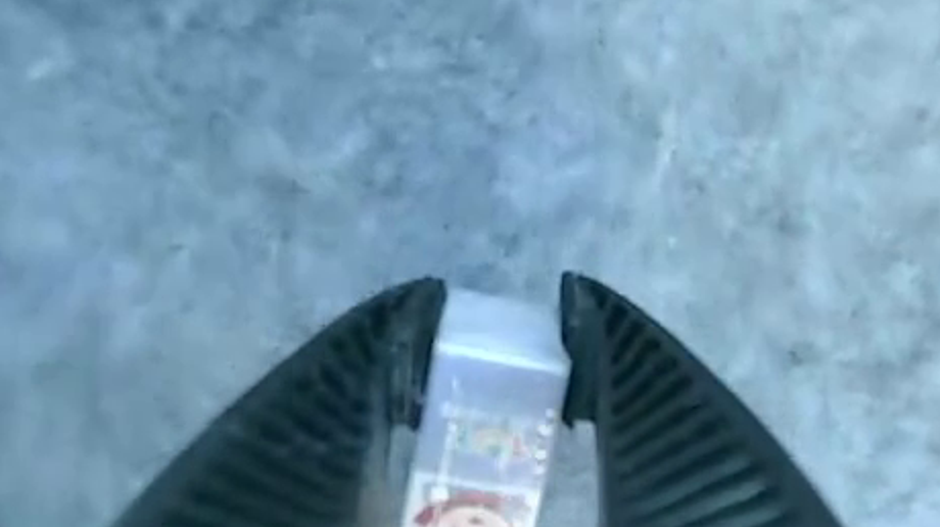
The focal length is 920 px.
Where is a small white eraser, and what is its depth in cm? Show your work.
Location: (477, 448)
Edge pixels: (415, 452), (545, 478)
Size in pixels = sqrt((545 - 415)^2 + (478 - 452)^2) = 133 px
Real size: about 1.7 cm
Distance = focal length * real size / size in pixels = 920 * 1.7 / 133 = 11.8 cm
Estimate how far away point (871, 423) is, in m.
0.151
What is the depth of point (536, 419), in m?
0.115
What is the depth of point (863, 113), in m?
0.145
